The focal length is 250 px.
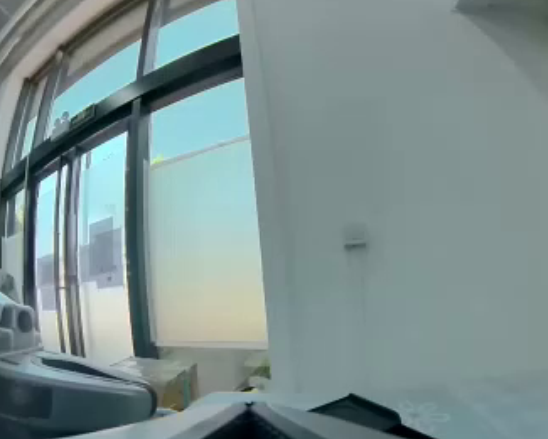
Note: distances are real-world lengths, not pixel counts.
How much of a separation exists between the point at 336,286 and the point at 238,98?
131.6cm

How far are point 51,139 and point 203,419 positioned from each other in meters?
2.88

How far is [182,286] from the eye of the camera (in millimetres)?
1419

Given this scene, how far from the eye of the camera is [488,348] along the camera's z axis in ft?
2.33

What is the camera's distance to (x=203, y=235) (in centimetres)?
144.9

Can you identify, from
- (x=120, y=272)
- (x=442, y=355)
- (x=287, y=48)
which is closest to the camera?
(x=442, y=355)

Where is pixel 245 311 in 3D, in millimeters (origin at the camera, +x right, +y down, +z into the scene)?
(-153, 488, 1296)

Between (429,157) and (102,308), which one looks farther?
(102,308)

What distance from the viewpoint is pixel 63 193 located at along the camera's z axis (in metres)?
1.83

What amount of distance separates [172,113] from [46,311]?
6.489 feet

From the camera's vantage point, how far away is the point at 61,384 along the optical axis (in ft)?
0.29

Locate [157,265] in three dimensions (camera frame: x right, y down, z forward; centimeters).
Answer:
(-73.3, 27.0, 149.4)

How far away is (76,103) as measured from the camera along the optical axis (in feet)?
7.07

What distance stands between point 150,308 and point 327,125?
1418mm

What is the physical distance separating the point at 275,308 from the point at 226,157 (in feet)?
3.17

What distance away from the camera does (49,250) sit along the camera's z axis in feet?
5.82

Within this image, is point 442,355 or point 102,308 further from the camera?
point 102,308

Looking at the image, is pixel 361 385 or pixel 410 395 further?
pixel 361 385

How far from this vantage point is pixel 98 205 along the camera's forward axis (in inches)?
67.68

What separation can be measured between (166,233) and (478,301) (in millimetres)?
1621

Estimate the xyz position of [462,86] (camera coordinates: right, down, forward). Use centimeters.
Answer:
(79.9, -60.5, 95.8)

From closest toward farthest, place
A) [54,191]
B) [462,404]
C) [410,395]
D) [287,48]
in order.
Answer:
1. [462,404]
2. [410,395]
3. [287,48]
4. [54,191]

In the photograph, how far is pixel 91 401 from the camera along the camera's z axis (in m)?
0.09
